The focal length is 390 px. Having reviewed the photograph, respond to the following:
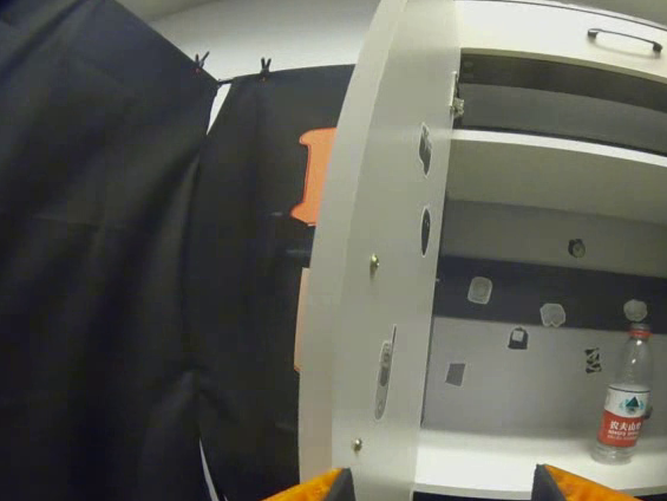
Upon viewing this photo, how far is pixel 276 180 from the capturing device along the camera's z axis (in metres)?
0.954

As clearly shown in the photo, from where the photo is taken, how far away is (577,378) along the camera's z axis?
1.661 ft

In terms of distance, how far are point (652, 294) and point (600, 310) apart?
113mm

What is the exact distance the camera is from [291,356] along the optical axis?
86.5 centimetres

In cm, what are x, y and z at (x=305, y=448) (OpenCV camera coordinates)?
(-1.6, 8.4, 12.8)

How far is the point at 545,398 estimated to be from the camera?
0.519 m

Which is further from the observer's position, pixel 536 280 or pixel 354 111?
pixel 536 280

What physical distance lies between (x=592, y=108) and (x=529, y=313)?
411 millimetres

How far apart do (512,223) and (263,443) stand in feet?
2.741

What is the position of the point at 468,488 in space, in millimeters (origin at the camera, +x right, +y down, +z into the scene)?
(128, 292, 313)

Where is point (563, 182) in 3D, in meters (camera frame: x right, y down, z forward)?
(0.319, -0.121, 0.459)

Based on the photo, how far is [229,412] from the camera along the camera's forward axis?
2.882 feet

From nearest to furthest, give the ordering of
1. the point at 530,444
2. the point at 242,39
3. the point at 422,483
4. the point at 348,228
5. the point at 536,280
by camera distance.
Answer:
1. the point at 348,228
2. the point at 422,483
3. the point at 530,444
4. the point at 536,280
5. the point at 242,39

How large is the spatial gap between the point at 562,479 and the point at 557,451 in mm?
445

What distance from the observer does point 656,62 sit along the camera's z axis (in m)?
0.317

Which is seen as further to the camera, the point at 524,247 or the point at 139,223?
the point at 139,223

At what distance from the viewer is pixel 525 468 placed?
13.91 inches

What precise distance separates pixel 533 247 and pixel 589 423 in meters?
0.381

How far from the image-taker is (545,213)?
0.587 meters

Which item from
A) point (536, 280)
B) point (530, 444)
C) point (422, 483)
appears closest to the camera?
point (422, 483)

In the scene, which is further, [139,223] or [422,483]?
[139,223]

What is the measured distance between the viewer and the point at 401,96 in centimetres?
18.4

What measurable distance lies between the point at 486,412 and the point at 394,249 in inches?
20.49
